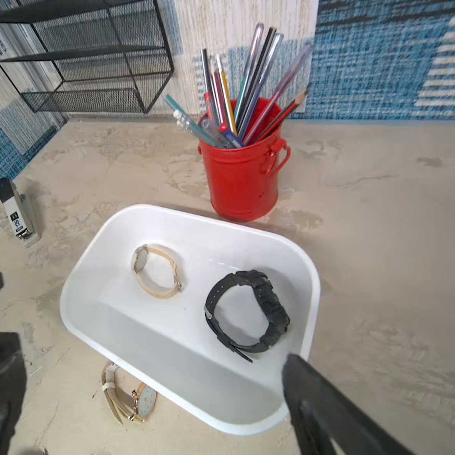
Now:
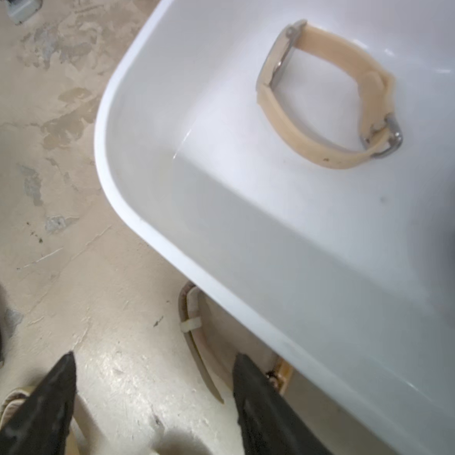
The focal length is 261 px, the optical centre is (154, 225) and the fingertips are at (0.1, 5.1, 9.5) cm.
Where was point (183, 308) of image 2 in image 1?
[103, 379]
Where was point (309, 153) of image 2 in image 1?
[152, 294]
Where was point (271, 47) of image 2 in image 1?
[132, 255]
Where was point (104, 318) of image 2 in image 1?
[65, 401]
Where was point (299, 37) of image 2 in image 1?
[146, 249]
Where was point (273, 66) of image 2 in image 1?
[133, 261]
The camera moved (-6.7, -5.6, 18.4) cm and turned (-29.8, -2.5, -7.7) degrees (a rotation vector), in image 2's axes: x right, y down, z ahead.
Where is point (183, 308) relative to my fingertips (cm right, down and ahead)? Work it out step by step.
In image 1: (103, 379)
Lens distortion: small, but non-square pixels can throw off triangulation
Depth: about 14.7 cm
Right of the camera: about 1.6 cm
Down from the camera: about 4.4 cm
From the fingertips = (right, down, depth) - fingertips = (1.6, 4.4, 14.7) - (0.1, 5.1, 9.5) = (1.5, -0.7, 5.2) cm
If I closed now, would that point be between the fingertips? no
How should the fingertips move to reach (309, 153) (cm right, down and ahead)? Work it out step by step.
In image 1: (152, 294)
Lens distortion: small
With the camera's turn undone = (152, 294) rotated by (29.8, 2.5, 7.7) degrees = (164, 155)
Disparity in x = 164 - 309 = -145 px
Pixels from centre = 164 - 154 = 10 px
Depth = (focal length * move right - pixels from centre * move ahead) / disparity = (261 * (-6.7) - 10 * 18.4) / (-145) = (-1748.7 - 184) / (-145) = -1932.7 / (-145) = 13.3 cm
Right of the camera: about 7.9 cm
Down from the camera: about -3.4 cm
From the fingertips = (right, down, depth) - fingertips = (7.9, -3.4, 13.3) - (0.1, 5.1, 9.5) = (7.8, -8.5, 3.8) cm
If I closed now, would that point be between the fingertips? no
